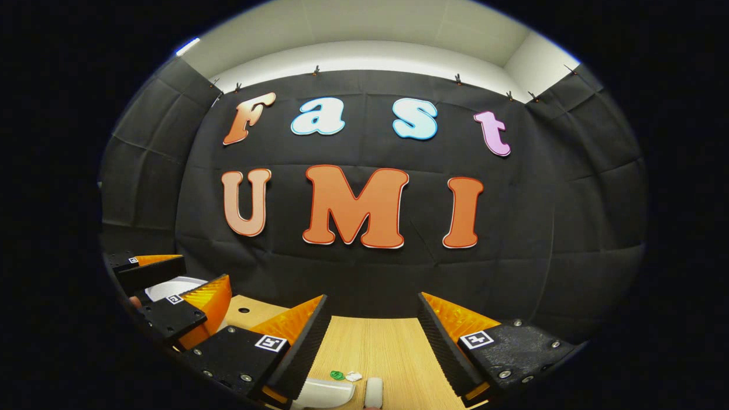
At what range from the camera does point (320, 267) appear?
1.964ft

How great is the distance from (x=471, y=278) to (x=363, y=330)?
1.463ft

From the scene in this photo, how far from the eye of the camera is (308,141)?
626 millimetres

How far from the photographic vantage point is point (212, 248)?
1.940 feet

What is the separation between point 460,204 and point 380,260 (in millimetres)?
352

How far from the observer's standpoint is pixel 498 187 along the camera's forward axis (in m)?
0.59

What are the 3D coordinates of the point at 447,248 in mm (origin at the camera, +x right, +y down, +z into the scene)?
(285, 168, 578)

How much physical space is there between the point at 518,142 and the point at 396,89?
628 mm

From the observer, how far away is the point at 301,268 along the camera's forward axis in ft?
1.98

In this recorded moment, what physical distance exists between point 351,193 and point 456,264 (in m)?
0.46

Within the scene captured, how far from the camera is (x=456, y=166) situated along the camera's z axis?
602 millimetres

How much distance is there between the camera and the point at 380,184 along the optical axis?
0.59 meters

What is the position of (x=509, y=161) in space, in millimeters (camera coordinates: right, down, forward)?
(619, -219, 604)

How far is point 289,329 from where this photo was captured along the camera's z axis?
78mm

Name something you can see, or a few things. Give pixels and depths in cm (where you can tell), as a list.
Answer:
- dustpan (323, 394)
- worktop (380, 347): 39.2 cm
